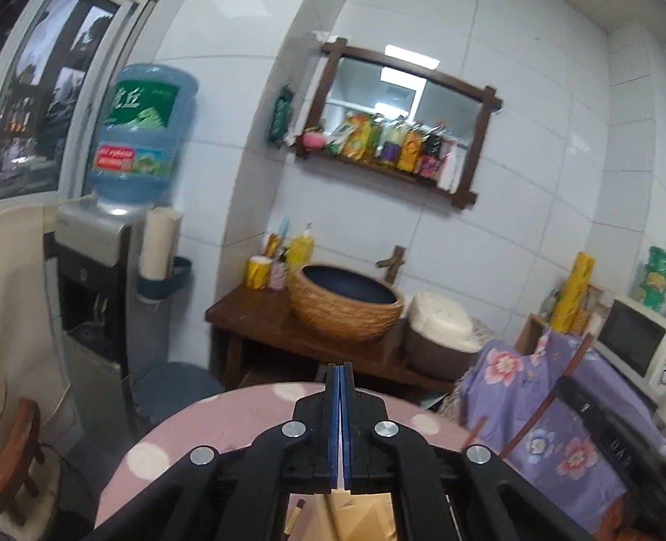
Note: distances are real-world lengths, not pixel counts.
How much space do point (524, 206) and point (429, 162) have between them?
516 millimetres

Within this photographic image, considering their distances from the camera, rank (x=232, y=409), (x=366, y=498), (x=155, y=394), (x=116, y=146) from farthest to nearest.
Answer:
(x=155, y=394) > (x=116, y=146) > (x=232, y=409) > (x=366, y=498)

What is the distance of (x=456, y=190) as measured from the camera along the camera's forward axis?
107.4 centimetres

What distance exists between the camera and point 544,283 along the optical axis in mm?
1159

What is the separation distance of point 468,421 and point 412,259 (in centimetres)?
68.9

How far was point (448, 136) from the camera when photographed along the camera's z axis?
107.4 cm

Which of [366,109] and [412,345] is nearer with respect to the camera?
[412,345]

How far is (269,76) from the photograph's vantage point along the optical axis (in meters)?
0.717

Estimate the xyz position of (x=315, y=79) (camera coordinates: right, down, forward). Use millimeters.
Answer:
(-79, -819, 1061)

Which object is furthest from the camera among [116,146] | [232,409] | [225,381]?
[225,381]

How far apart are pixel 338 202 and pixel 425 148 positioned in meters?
0.415

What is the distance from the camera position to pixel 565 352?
0.862 m

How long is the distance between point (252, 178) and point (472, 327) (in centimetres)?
82.4

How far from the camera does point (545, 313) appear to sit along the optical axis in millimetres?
1132

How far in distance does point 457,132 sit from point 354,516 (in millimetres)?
1302

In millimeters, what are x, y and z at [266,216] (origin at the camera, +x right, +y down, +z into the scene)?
(-272, -223, 1173)

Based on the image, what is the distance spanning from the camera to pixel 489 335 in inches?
38.54

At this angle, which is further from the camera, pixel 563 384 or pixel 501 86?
pixel 501 86

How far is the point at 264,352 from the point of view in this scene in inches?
40.71

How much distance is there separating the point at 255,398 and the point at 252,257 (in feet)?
2.204

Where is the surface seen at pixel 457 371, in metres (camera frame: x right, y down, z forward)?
(0.373, 0.296, 0.786)

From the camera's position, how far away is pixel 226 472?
56 mm
